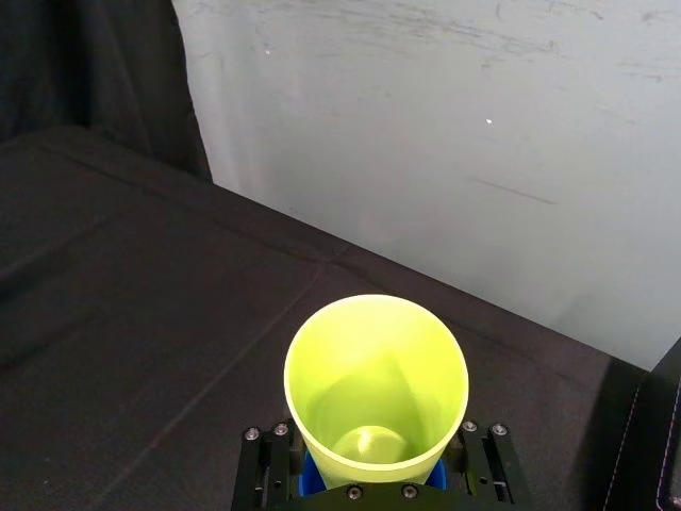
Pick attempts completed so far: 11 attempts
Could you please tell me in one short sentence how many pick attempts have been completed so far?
So far, 11 attempts have been completed.

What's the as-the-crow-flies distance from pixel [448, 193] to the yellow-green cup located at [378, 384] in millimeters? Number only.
516

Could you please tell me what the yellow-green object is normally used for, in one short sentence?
It is normally used for holding drinks.

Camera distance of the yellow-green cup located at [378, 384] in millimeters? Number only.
180

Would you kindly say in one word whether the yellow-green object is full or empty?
Empty

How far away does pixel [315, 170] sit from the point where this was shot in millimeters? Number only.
809

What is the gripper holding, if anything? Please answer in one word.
Cup

